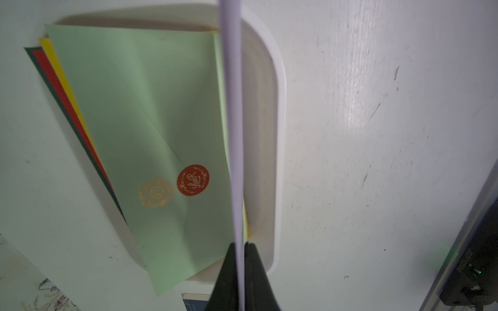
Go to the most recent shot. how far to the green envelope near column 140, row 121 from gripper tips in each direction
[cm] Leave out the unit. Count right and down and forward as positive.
-7.0, -5.3, +4.9

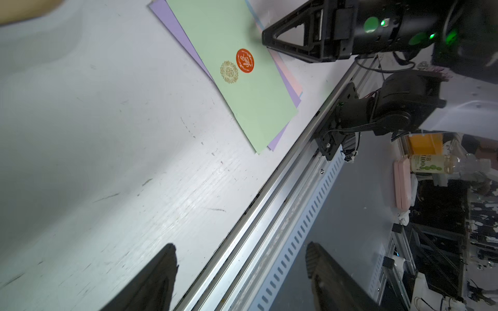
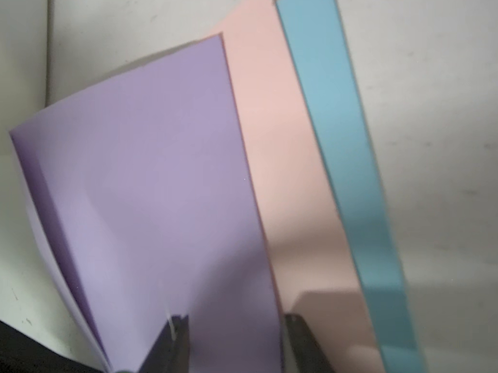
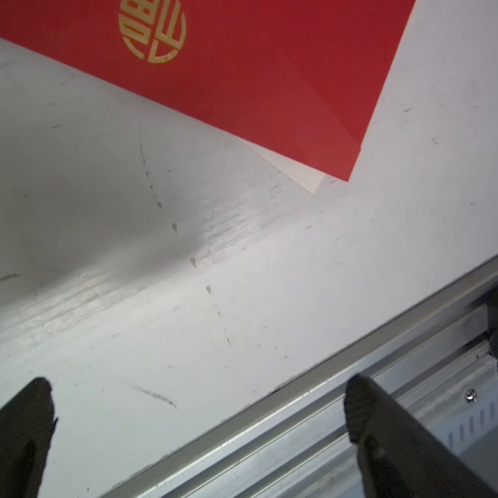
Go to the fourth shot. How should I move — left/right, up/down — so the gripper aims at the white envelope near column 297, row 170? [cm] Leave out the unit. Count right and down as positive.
+4.4, -3.2

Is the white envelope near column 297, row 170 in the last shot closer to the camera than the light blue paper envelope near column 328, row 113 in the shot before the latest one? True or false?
false

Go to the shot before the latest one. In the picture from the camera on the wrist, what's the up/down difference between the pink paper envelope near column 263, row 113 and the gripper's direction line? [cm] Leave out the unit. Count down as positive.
-5.2

